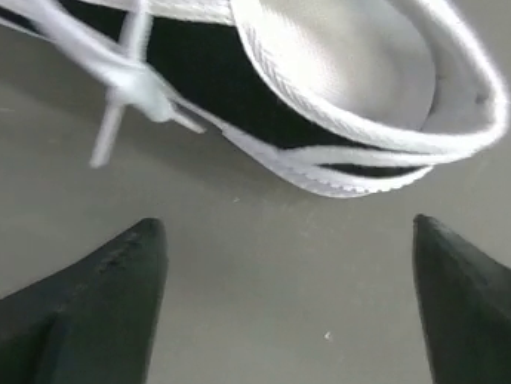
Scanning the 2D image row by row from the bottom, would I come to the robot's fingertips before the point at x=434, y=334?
No
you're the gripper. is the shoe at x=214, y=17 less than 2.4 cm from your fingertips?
No
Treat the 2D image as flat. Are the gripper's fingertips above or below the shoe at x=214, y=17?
Below
